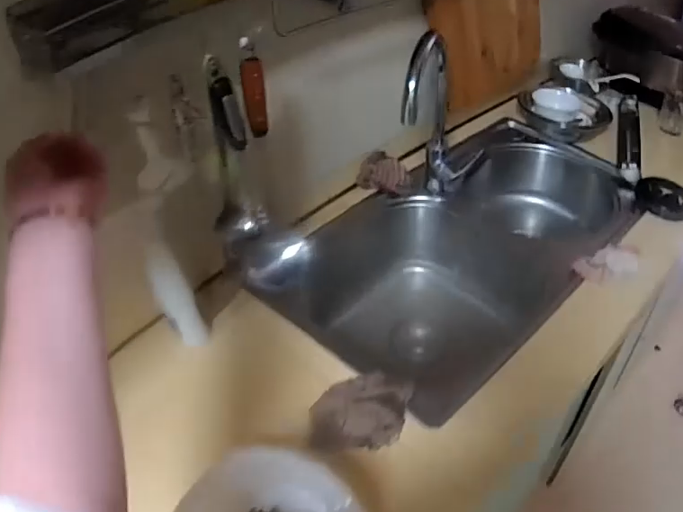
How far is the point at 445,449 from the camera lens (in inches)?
25.89

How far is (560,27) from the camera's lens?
1750 millimetres

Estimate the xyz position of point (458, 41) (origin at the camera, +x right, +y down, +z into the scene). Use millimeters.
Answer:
(212, -427, 1017)

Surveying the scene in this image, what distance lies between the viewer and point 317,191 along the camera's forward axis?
108.9 cm

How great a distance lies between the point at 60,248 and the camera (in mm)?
318

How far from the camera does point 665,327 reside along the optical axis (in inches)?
69.26

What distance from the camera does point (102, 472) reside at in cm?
28.1

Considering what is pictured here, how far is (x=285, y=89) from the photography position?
906 millimetres

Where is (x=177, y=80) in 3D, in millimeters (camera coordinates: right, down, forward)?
(-176, -194, 561)

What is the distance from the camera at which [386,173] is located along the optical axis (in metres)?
1.088

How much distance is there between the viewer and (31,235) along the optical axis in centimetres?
31.3
